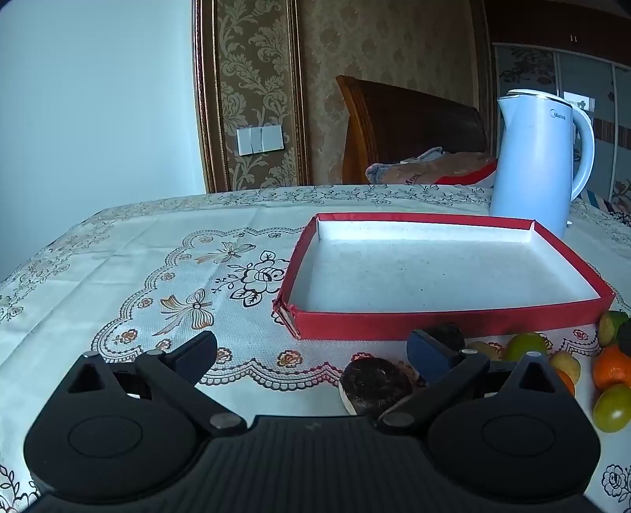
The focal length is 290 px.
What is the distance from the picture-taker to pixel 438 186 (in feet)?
2.043

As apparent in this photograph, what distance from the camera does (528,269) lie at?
28.2 centimetres

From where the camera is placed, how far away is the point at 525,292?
24.7 cm

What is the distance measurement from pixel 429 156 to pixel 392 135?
11.63 inches

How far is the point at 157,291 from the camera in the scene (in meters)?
0.289

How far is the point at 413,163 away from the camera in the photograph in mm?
1192

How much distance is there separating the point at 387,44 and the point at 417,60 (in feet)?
1.090

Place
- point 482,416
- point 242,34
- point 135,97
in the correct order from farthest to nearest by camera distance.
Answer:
point 242,34
point 135,97
point 482,416

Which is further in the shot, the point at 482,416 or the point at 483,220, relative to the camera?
the point at 483,220

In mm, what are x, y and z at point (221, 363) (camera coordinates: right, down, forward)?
(-67, 74, 202)

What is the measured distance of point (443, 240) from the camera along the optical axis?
13.94 inches

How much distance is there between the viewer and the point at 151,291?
0.290 metres

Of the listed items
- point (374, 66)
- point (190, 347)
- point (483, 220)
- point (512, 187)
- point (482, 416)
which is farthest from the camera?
point (374, 66)

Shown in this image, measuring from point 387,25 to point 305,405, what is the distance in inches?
69.69

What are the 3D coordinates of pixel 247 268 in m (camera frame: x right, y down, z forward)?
(-0.073, 0.007, 0.327)

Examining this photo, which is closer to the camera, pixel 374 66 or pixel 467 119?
pixel 374 66

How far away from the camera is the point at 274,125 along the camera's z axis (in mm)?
958

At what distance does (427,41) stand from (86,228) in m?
2.116

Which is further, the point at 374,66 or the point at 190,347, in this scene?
the point at 374,66

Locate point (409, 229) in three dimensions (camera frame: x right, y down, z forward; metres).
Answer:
(0.121, -0.041, 0.358)

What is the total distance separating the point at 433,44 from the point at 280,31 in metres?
1.354

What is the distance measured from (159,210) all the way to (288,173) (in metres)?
0.589

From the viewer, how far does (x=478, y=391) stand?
0.084m
